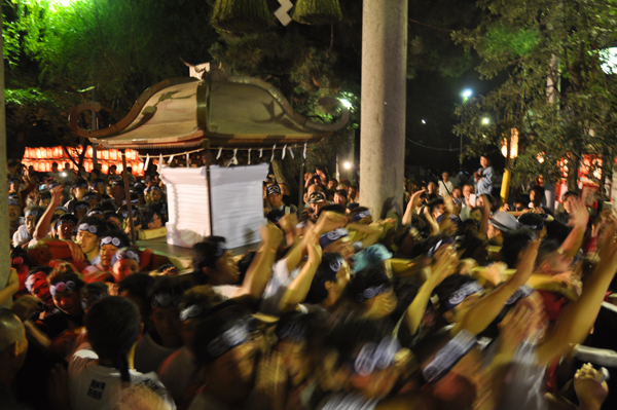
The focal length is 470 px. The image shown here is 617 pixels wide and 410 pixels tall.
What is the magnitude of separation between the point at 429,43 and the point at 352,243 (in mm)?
8393

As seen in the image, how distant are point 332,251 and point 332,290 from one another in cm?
65

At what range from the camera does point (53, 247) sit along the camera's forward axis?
484 cm

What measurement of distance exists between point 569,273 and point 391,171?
290 cm

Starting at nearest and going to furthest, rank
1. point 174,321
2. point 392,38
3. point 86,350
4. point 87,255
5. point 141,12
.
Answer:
point 86,350, point 174,321, point 87,255, point 392,38, point 141,12

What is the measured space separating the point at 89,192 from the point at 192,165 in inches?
166

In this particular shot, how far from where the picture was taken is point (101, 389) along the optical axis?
2145mm

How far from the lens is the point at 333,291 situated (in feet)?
10.6

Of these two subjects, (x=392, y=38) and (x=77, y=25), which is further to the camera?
(x=77, y=25)

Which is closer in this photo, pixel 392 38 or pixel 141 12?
pixel 392 38

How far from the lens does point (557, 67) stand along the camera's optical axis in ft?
22.1

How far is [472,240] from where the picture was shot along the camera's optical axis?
4.25 m

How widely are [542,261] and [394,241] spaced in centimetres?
192

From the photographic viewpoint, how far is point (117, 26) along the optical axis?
17.1 m

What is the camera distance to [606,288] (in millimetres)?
2482

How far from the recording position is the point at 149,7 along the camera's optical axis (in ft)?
52.5

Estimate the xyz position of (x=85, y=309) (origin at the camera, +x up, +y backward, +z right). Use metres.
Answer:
(-0.69, -3.07, -1.46)

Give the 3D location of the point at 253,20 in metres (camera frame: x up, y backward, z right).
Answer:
(1.94, -4.88, -0.58)

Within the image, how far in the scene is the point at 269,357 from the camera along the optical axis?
2.30m

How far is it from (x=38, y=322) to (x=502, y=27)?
7189 millimetres

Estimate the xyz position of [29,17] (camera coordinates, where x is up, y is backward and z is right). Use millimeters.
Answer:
(6272, -15633, -9357)

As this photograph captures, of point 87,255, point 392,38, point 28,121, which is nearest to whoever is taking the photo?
point 87,255
